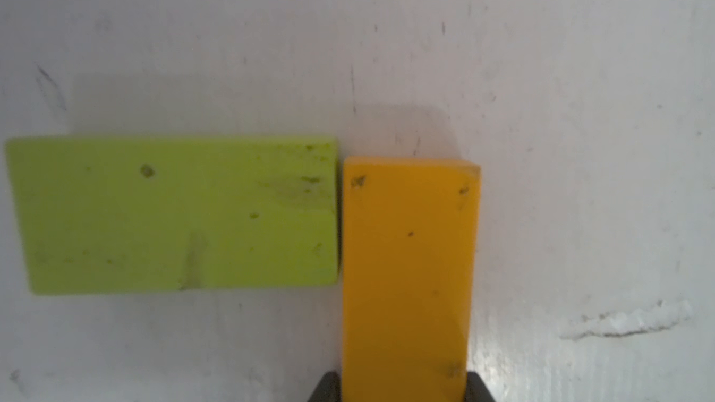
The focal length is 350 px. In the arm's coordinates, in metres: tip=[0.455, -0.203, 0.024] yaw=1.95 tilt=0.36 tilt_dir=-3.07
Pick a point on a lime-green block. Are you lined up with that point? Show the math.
Lime-green block: pixel (139, 214)
Going straight down, the gripper lands at: (382, 379)
Gap right in the image: about -0.049 m
Gap up in the image: about 0.047 m
Image right, in the arm's axes = (cos(yaw), sin(yaw)) = (cos(1.95), sin(1.95)) = (-0.370, 0.929)
Image up, in the arm's axes = (-sin(yaw), cos(yaw)) = (-0.929, -0.370)
Move = gap right * image right + gap up * image up = -0.049 * (-0.370, 0.929) + 0.047 * (-0.929, -0.370) = (-0.026, -0.063) m
Target = tip + move = (0.455, -0.203) + (-0.026, -0.063) = (0.429, -0.266) m
Length of the move = sqrt((-0.026)^2 + (-0.063)^2) = 0.068 m
Lined up (within 0.02 m)? 0.068 >= 0.02, so no
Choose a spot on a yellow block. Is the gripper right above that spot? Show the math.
Yellow block: pixel (409, 262)
Going straight down, the gripper lands at: (382, 379)
Gap right in the image: about 0.005 m
Gap up in the image: about 0.036 m
Image right, in the arm's axes = (cos(yaw), sin(yaw)) = (cos(1.95), sin(1.95)) = (-0.370, 0.929)
Image up, in the arm's axes = (-sin(yaw), cos(yaw)) = (-0.929, -0.370)
Move = gap right * image right + gap up * image up = 0.005 * (-0.370, 0.929) + 0.036 * (-0.929, -0.370) = (-0.035, -0.009) m
Target = tip + move = (0.455, -0.203) + (-0.035, -0.009) = (0.420, -0.212) m
Length of the move = sqrt((-0.035)^2 + (-0.009)^2) = 0.036 m
Lined up (within 0.02 m)? 0.036 >= 0.02, so no
